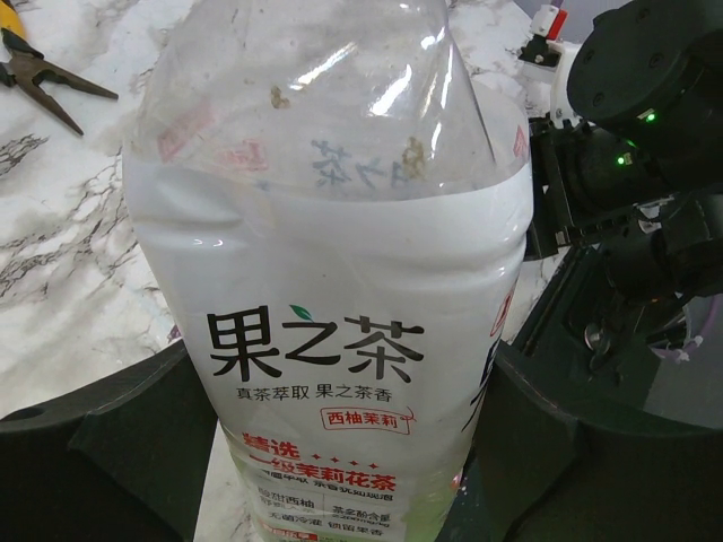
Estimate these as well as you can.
What's the distance to point [225, 316] from the camera position (centimetres)? Around 8.9 cm.
I need the actual distance from point [130, 313] to point [445, 195], not the on-screen one. In centimetres, please. It's about 28.7 cm.
What's the range from the camera to point [607, 290] (centimetres)? 45.4 cm.
how far away is point [34, 246] from the camera in this shot
In centimetres, please. I'd estimate 29.2 cm.
In this picture, how far from the camera is point [316, 154] (centimetres)? 7.4 cm, roughly.
Is it point [130, 313] or point [445, 195] that's closer to the camera? That's point [445, 195].
Can you tell how far point [19, 112] is from the camera (centimetres)? 31.7 cm or so.
